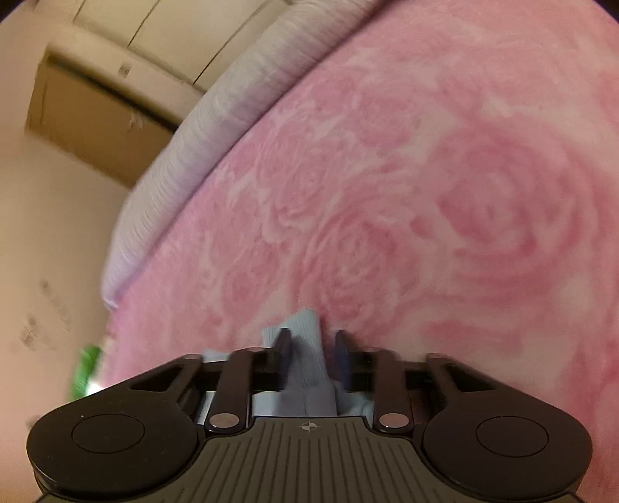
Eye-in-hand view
Question: Tell me whether the shirt @ [308, 348] is closer to the camera than the surface at [103, 219].
Answer: yep

Question: Ranking the surface at [76, 254] and the surface at [432, 173] by distance from the camera, which comes out farther?
Answer: the surface at [76, 254]

Question: I want to know how far the green garment @ [87, 368] is from the camera. Don't use digits.
Answer: seventy-two centimetres

Question: In three-dimensional space, how far apart are the surface at [506, 176] and the shirt @ [308, 348]? Don't use digits.
Answer: fourteen centimetres

Question: how far between the surface at [432, 173] and the green garment @ [87, 368]
Don't use digits.
Answer: one hundred six centimetres

Question: The surface at [527, 272] and the surface at [506, 176]: which one is nearer to the camera?
Answer: the surface at [527, 272]

Question: What's the z-distance of the surface at [209, 69] from the camera? Don't use digits.
Answer: one hundred sixty-four centimetres

